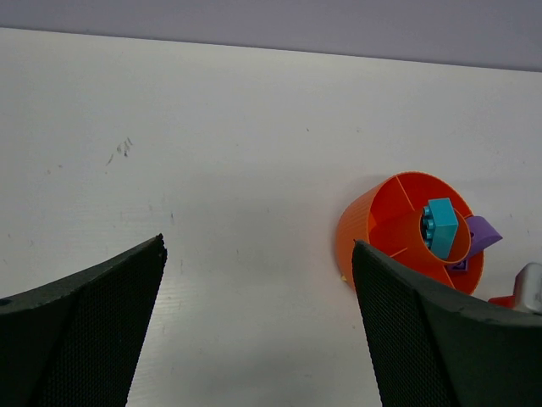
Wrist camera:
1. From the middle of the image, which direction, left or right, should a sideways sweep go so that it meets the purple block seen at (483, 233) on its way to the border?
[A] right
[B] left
A
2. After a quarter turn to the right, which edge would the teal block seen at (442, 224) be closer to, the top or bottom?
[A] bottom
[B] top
A
